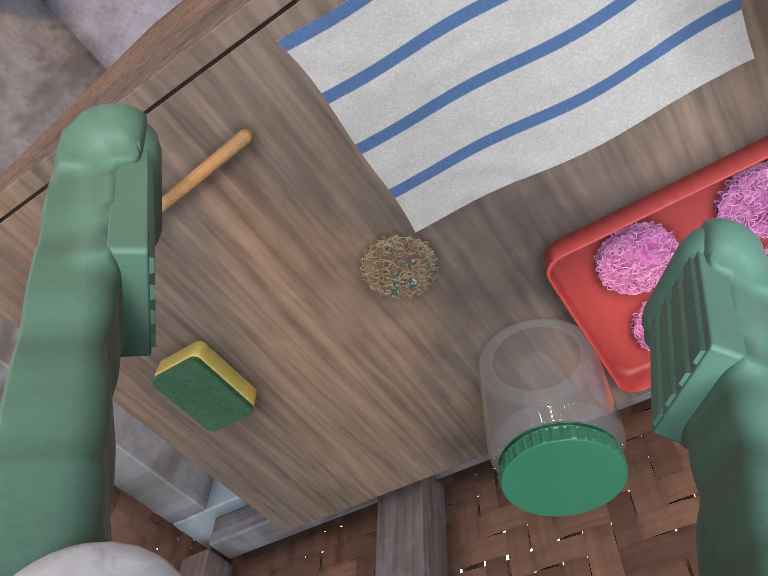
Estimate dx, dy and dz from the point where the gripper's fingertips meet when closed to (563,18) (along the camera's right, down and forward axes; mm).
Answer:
(125, -185, 355)

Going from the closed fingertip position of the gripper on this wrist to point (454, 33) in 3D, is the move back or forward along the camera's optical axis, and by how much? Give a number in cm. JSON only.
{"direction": "forward", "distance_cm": 36.3}

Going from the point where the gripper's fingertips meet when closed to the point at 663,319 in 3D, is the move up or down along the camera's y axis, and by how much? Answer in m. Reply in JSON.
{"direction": "down", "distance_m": 0.019}

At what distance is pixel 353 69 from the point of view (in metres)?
0.516

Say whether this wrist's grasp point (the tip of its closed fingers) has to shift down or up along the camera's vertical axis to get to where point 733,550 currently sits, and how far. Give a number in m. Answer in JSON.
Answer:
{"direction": "down", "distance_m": 0.046}

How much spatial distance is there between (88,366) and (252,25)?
475mm

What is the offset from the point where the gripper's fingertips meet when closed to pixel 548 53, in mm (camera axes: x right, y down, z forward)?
(118, -165, 371)

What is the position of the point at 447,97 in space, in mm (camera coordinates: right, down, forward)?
(50, -151, 529)

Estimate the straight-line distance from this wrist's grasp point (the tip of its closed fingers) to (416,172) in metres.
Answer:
0.443

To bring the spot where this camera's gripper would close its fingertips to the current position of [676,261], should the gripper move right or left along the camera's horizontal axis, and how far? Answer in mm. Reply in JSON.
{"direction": "right", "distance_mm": 50}

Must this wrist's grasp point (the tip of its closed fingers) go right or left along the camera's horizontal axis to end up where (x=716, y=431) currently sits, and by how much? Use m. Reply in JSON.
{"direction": "right", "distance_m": 0.043}

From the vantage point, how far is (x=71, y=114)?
30.58 inches

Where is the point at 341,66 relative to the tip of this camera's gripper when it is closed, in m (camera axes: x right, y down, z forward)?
(-0.040, -0.158, 0.380)

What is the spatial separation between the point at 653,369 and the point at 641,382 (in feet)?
1.995

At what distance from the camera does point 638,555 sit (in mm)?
702

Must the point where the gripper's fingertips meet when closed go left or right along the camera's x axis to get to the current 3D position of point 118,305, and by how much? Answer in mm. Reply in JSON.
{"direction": "left", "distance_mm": 45}

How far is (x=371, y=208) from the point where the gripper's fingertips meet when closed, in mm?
462

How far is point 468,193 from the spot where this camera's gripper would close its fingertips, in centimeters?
45.5

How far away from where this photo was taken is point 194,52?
514mm

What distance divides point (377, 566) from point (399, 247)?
16.64 inches
